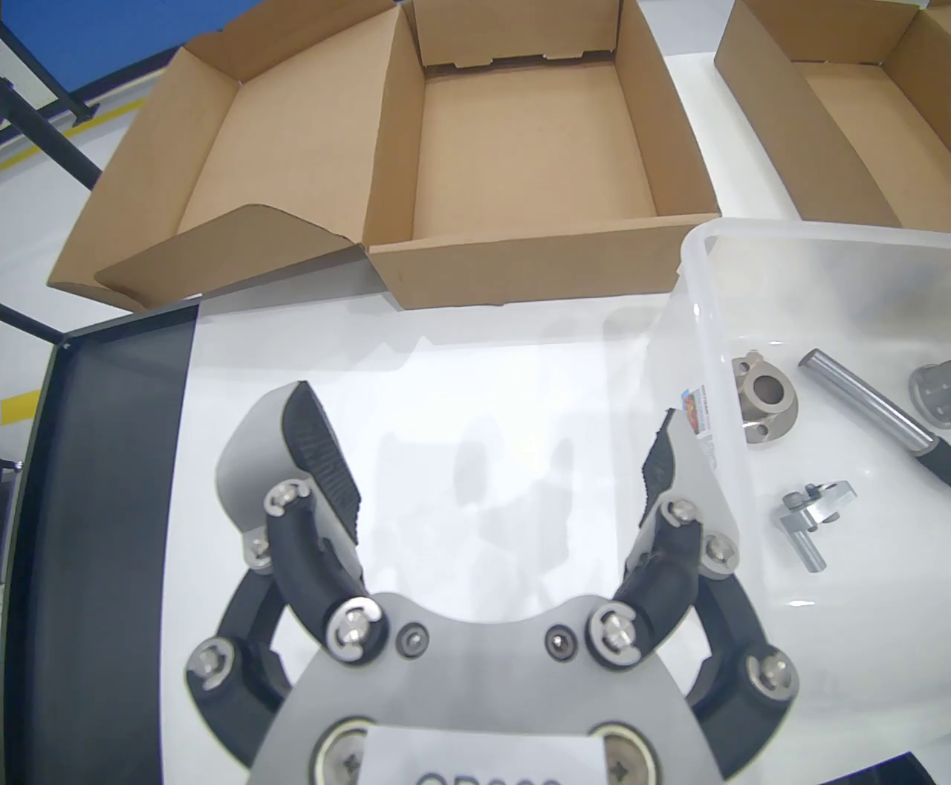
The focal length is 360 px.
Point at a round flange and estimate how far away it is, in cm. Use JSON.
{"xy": [764, 402], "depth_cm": 20.4}
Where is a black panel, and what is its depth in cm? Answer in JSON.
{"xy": [96, 519], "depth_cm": 27.1}
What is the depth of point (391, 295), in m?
0.253
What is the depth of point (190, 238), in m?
0.196
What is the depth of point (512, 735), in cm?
4.9
